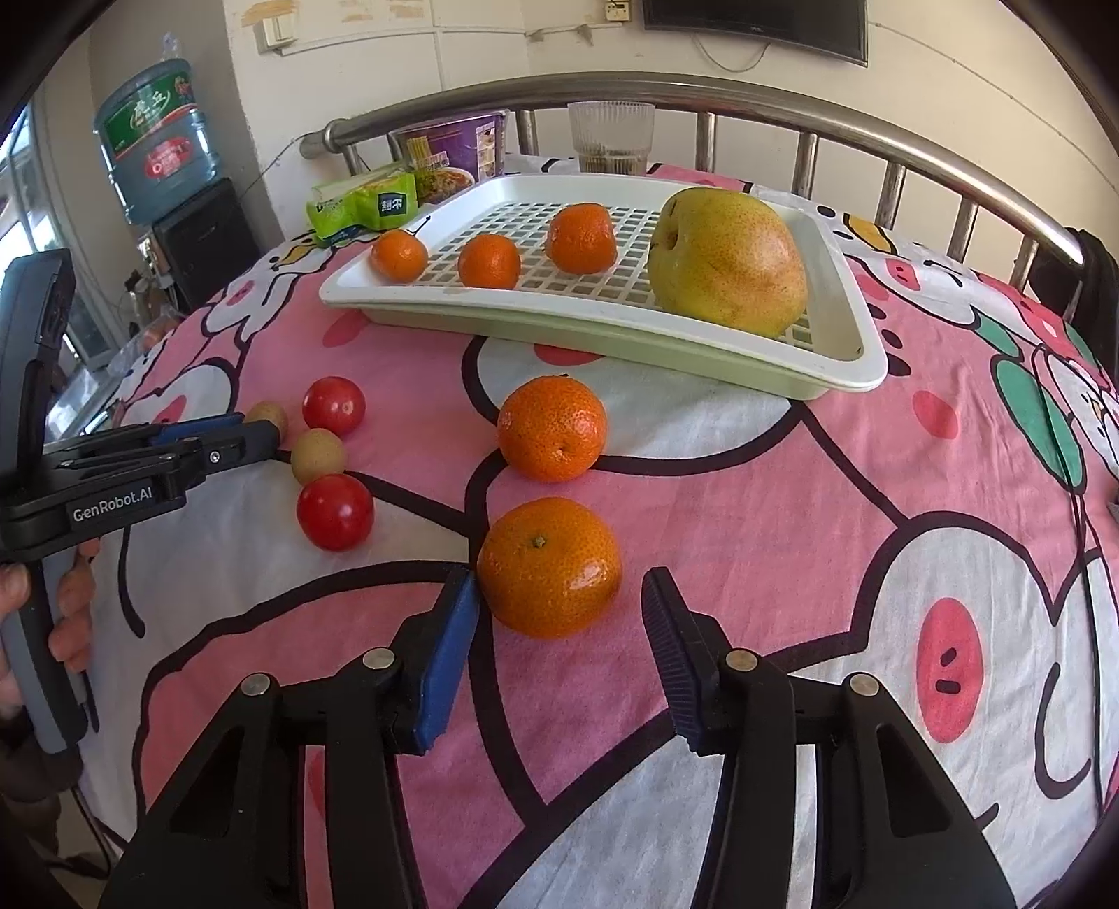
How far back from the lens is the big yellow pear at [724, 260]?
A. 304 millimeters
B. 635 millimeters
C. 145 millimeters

C

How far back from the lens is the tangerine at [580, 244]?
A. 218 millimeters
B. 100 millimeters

A

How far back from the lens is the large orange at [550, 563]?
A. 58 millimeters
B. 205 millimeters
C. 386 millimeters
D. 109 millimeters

D

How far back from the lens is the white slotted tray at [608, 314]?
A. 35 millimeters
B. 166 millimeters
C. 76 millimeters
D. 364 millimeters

B

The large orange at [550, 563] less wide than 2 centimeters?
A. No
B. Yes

A

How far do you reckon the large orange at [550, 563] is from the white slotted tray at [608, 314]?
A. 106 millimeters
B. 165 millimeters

A

